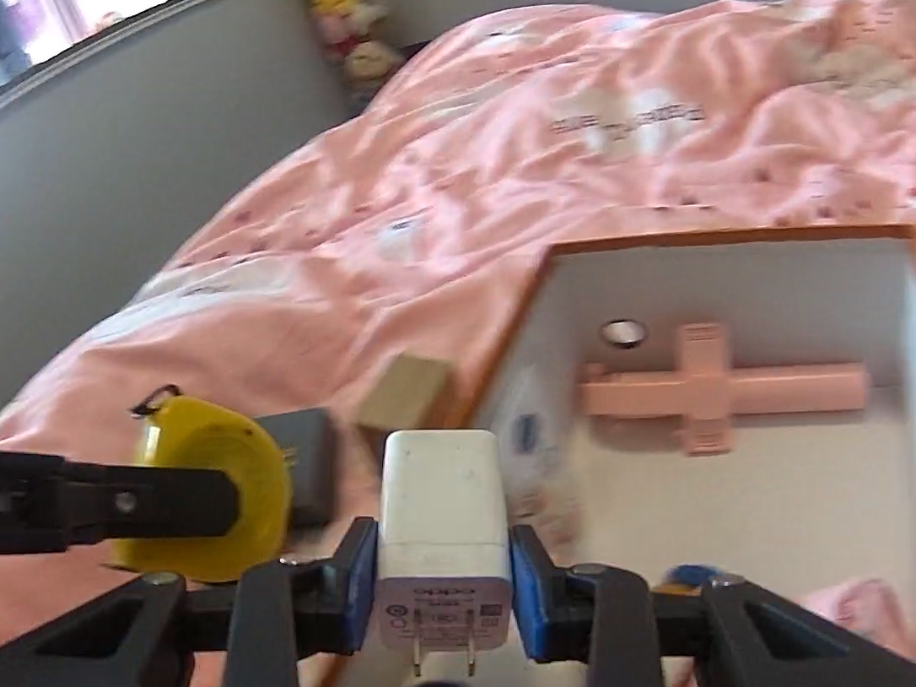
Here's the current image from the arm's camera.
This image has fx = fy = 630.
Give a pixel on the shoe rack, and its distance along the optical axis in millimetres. I can't tell, because I don't see any shoe rack.
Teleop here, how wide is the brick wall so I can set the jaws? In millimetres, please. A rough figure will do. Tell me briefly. I don't see a brick wall.
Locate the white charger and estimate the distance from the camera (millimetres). 442,527, 130 mm
